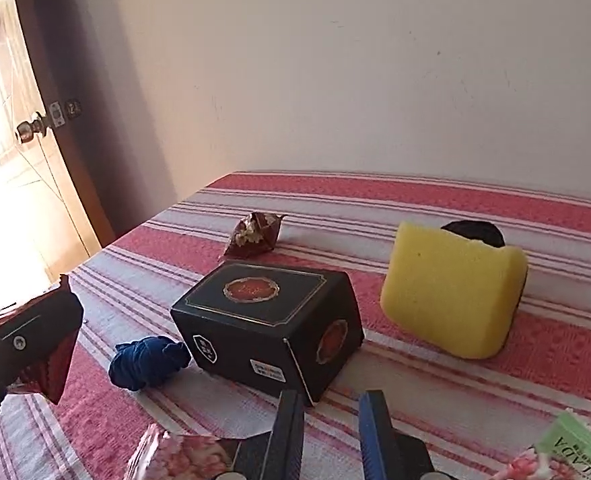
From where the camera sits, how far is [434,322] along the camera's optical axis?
0.690 ft

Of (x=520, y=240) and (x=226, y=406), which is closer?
(x=226, y=406)

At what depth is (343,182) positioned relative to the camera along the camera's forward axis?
511 mm

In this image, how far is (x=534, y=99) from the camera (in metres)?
0.31

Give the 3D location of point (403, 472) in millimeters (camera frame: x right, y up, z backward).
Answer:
(22, -47, -73)

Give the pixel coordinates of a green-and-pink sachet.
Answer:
(569,468)

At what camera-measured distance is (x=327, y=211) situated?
0.44 m

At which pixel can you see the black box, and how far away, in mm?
(269,327), 202 mm

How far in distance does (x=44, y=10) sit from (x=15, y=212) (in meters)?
0.69

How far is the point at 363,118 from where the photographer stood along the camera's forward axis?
0.46 m

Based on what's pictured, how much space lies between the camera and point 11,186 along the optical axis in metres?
1.13

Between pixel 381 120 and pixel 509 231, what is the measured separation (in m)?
0.19

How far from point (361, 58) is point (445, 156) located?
13.7 cm

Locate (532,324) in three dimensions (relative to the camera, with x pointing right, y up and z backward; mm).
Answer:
(143, -48, -218)

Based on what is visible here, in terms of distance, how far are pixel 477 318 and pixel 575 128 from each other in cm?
23.6

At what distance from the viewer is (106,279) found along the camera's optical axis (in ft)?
1.49

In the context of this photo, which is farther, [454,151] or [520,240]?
[454,151]

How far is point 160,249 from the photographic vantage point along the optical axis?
0.48 m
